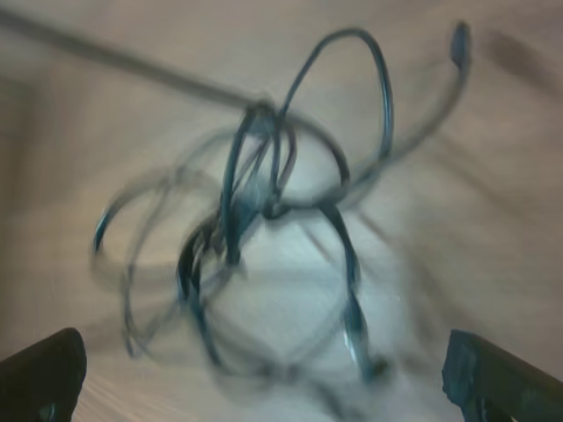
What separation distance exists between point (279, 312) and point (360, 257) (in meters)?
0.073

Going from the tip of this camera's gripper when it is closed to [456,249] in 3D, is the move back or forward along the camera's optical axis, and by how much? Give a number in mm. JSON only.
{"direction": "forward", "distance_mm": 104}

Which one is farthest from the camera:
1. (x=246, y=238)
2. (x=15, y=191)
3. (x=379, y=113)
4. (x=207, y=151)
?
(x=15, y=191)

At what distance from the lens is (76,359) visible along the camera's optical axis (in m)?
0.089

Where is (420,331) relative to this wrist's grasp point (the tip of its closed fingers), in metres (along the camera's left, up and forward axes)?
(-0.077, -0.029, 0.109)

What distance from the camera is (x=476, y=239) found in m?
0.193

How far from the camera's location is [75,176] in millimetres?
518

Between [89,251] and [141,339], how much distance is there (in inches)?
6.19

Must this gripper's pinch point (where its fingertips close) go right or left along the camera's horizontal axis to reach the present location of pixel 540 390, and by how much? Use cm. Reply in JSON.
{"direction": "right", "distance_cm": 4.7}

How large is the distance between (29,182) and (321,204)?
1.988 feet

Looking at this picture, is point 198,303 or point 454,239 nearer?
point 454,239

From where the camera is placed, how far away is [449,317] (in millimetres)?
196

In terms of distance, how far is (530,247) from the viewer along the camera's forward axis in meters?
0.179

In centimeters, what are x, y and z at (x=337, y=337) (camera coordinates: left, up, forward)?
(-3.4, -7.7, 23.4)

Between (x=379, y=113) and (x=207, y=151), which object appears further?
(x=207, y=151)

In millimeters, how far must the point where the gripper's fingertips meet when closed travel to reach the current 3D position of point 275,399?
186

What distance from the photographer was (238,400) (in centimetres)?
27.6

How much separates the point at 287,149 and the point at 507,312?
0.559 feet

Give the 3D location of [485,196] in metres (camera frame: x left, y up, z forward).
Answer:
(-0.102, 0.007, 0.194)

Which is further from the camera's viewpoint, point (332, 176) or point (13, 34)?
point (13, 34)

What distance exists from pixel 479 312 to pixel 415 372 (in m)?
0.046

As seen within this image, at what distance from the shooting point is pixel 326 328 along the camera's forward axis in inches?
9.42

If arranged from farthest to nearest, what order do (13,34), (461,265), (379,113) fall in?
(13,34), (379,113), (461,265)

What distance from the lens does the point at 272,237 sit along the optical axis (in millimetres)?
278

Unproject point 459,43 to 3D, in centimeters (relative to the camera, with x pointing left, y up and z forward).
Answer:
(-9.9, 9.3, 21.3)

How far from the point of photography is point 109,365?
1.300ft

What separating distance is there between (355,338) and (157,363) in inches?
8.12
